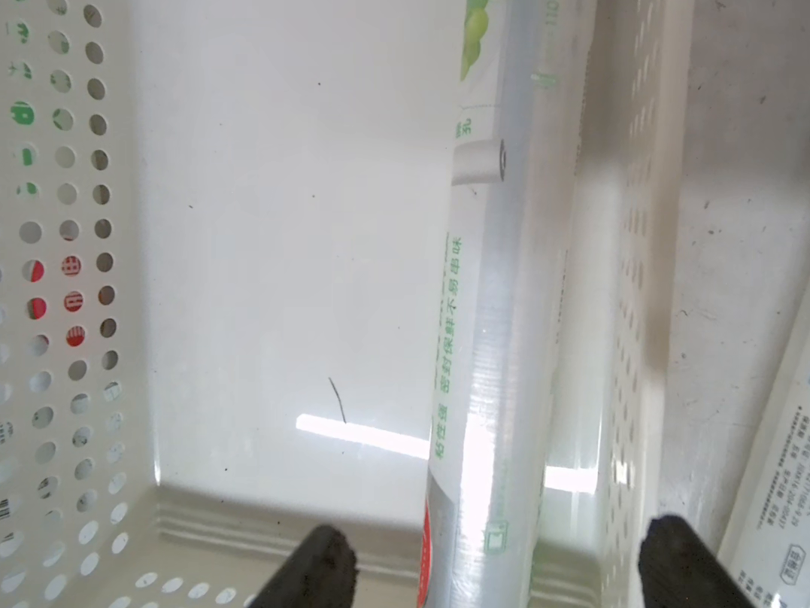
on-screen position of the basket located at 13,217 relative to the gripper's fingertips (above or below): Above.
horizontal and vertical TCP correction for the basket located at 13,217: 7.7 in left; 0.6 in up.
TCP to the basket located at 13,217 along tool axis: 5.0 in.
